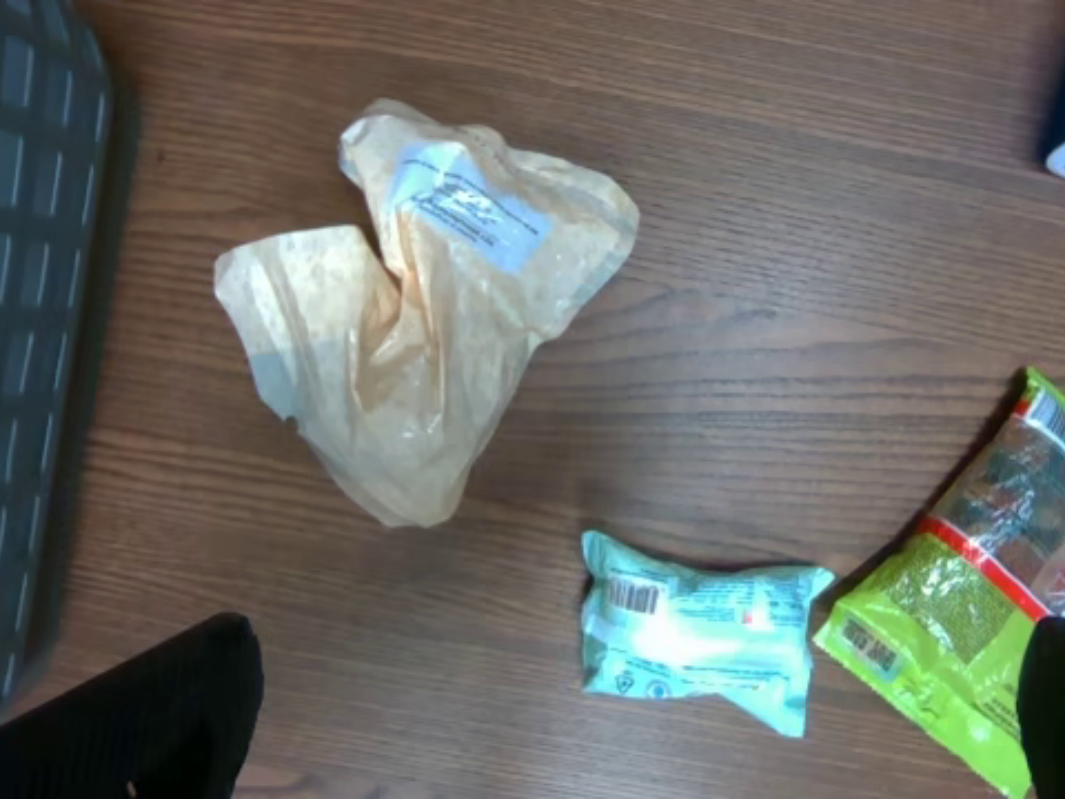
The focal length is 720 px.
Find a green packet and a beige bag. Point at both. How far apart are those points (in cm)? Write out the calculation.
Green packet: pixel (1063, 533), depth: about 36.7 cm
Beige bag: pixel (389, 347), depth: about 30.4 cm
Difference in the image plane: about 33.6 cm
Depth difference = 36.7 - 30.4 = 6.3 cm
Total distance = sqrt(difference in the image plane^2 + depth difference^2) = sqrt(33.6^2 + 6.3^2) = 34.2 cm
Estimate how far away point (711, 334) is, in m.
0.374
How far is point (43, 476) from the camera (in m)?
0.333
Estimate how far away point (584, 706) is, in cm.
38.3
